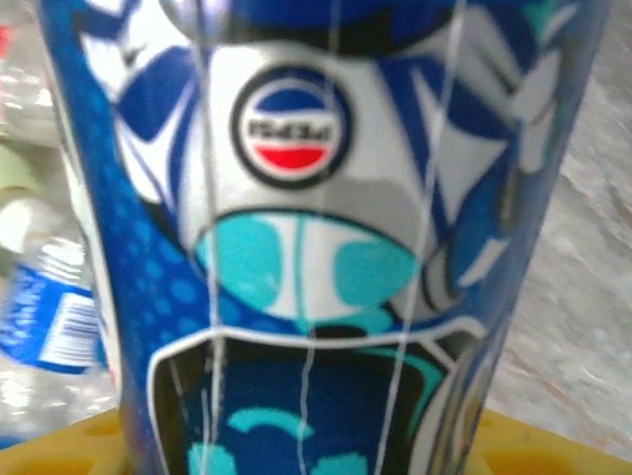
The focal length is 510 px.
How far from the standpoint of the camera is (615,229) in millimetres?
209

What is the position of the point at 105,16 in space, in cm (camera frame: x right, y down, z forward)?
(-1.9, -2.0, 4.3)

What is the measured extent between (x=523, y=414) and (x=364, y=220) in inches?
7.54

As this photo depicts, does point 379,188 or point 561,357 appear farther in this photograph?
point 561,357

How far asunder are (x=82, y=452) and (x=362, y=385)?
0.04 m

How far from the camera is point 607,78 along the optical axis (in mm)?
219

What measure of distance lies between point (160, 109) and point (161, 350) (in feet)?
0.08

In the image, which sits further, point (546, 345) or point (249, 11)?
point (546, 345)

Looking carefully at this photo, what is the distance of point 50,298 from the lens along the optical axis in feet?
0.73

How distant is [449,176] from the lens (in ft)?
0.16

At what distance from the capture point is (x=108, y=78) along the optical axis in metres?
0.04

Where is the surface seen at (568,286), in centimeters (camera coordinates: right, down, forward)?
(10.1, 2.0, 21.0)

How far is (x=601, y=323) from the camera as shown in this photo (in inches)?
8.06

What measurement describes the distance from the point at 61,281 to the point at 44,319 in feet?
0.06

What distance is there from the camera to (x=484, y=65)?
0.05 m

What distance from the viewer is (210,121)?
44 mm

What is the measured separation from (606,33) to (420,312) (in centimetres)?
22.6

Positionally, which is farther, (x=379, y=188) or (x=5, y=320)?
(x=5, y=320)

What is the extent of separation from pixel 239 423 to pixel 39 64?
10.05 inches

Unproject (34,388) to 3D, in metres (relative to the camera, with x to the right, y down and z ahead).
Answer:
(-0.131, 0.070, 0.227)

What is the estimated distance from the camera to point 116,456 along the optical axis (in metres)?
0.07
